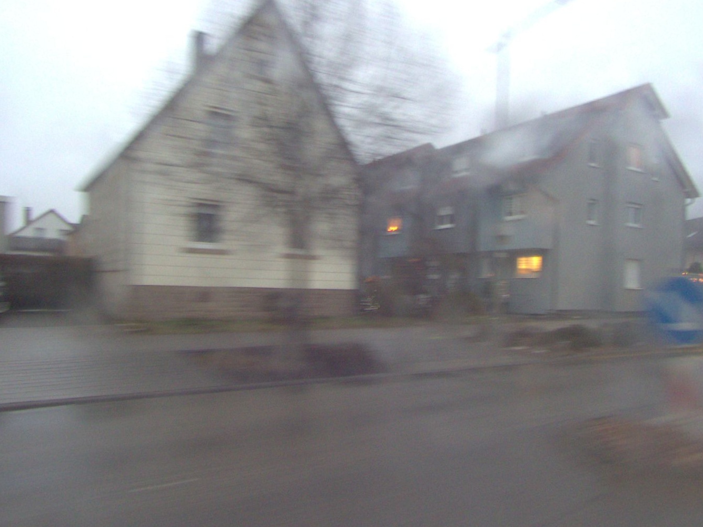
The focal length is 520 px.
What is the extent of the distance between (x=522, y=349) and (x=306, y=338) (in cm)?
514

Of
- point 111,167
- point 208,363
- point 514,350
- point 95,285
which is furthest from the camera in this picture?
point 95,285

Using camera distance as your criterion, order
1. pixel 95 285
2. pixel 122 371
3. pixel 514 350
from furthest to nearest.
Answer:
pixel 95 285 → pixel 514 350 → pixel 122 371

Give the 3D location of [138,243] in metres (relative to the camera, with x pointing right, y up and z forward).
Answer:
(-5.98, 0.54, 14.26)

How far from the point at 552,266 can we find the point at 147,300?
1795cm

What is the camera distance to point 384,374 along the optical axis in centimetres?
905

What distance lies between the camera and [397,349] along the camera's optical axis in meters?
11.4

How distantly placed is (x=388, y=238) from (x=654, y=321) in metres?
5.72

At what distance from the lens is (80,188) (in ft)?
69.0

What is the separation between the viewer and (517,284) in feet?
83.9

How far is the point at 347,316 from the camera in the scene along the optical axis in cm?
1736

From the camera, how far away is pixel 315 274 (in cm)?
1776

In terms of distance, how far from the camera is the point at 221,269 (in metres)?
15.7

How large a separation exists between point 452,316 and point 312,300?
5367mm

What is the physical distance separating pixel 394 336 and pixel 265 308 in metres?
5.35

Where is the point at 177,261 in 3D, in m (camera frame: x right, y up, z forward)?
(-5.10, 0.07, 14.90)

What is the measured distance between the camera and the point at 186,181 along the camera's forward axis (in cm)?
1515

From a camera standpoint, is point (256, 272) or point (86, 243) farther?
point (86, 243)

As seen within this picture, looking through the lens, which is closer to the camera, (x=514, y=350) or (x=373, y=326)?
(x=514, y=350)

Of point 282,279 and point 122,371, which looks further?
point 282,279

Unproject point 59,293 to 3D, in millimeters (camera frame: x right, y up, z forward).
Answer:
(-10043, -978, 17254)

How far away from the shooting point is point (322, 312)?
1789 cm

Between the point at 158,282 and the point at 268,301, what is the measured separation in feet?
10.5
